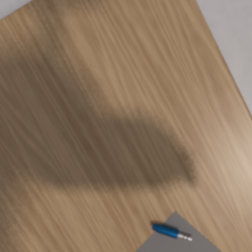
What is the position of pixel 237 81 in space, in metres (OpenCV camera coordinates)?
(0.429, -0.172, 1.144)

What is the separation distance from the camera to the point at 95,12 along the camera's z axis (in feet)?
0.868

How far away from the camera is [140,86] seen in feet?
0.869

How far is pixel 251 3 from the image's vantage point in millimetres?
1104

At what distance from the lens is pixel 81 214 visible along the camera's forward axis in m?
0.289

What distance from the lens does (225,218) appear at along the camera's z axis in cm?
26.5

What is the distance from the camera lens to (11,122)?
0.289m

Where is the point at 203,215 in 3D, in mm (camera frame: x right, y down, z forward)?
(70, 82, 269)

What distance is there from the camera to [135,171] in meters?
0.275

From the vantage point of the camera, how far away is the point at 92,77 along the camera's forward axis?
0.272 metres

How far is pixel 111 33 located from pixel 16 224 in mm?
198

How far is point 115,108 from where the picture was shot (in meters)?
0.271

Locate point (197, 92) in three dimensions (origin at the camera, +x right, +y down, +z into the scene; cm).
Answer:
(6.1, -2.9, 25.7)
